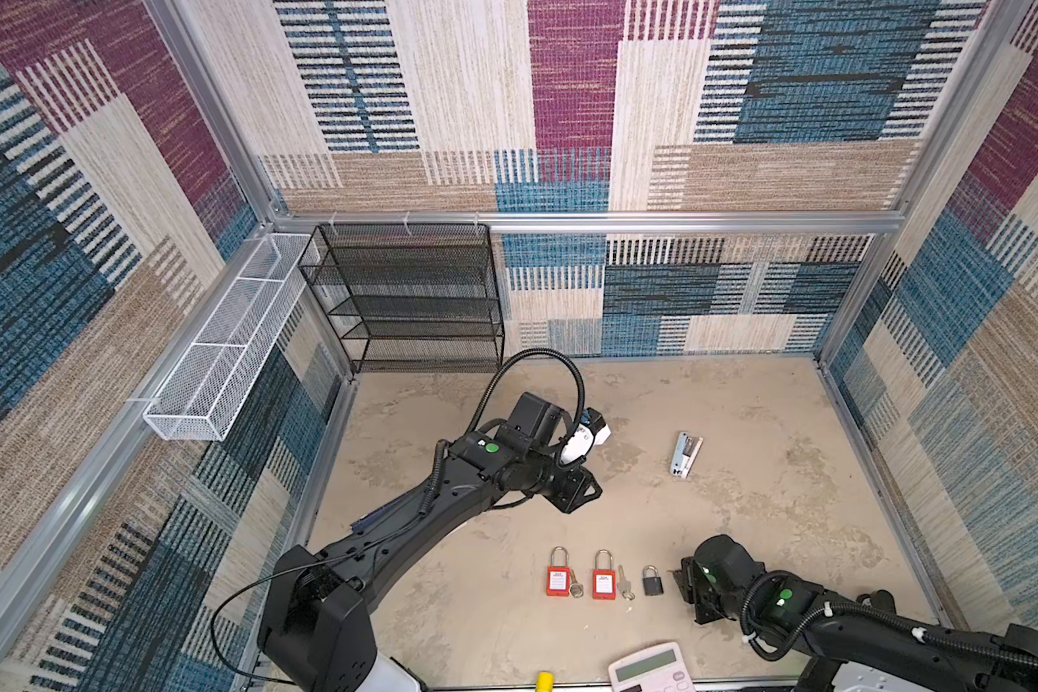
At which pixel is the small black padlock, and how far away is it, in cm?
(653, 585), 88.2 cm
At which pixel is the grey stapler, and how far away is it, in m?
(688, 446), 1.050 m
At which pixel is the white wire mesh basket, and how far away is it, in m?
(206, 393), 0.718 m
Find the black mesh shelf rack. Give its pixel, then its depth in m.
(405, 298), 1.132 m
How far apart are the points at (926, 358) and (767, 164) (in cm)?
46.7
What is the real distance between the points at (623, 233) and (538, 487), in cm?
60.5
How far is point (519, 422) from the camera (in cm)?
63.8
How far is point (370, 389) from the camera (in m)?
1.196
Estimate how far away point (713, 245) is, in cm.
105.3
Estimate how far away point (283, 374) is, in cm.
100.1
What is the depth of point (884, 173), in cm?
93.9
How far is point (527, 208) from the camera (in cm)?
97.8
